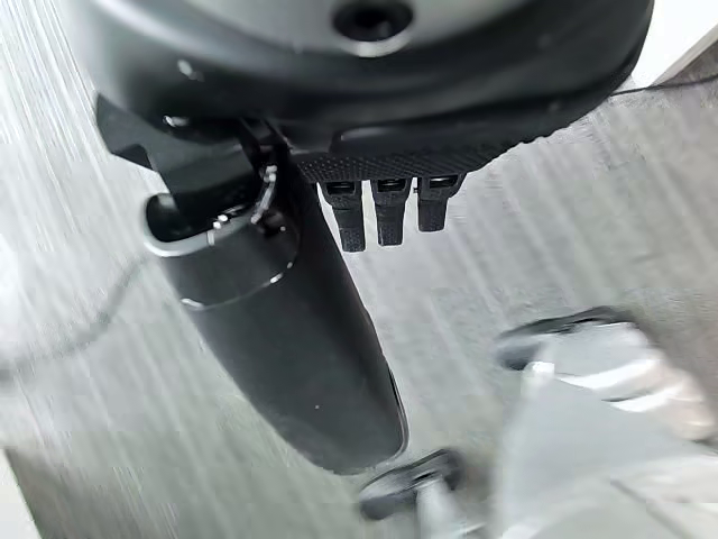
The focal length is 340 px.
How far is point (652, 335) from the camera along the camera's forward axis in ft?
1.713

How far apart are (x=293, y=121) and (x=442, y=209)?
0.359 feet

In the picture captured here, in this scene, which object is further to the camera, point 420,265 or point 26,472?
point 26,472

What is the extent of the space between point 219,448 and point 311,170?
771 mm

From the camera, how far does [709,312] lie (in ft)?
1.675

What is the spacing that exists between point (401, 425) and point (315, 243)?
6.6 cm

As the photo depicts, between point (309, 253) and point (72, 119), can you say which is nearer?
point (309, 253)

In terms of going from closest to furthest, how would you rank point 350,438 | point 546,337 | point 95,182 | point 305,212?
point 305,212, point 350,438, point 546,337, point 95,182

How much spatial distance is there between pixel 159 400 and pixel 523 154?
0.846 meters

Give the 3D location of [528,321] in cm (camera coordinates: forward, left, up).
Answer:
(55.4, -28.1, -6.8)

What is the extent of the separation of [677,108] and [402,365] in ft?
1.907

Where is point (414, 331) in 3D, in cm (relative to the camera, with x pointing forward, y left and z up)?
(59.1, -10.0, -9.0)

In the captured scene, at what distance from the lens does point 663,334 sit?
521 millimetres

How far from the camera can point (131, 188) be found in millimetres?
725

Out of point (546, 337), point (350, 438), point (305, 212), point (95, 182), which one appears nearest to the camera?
point (305, 212)

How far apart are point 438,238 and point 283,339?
0.540m

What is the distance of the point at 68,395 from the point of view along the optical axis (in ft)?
2.590

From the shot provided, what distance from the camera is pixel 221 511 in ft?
2.268

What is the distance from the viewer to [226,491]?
688 mm

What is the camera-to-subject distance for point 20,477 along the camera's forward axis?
2.694 feet

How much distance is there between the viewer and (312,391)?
3.02 inches

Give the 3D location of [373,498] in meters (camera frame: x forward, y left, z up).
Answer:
(0.601, -0.029, -0.386)
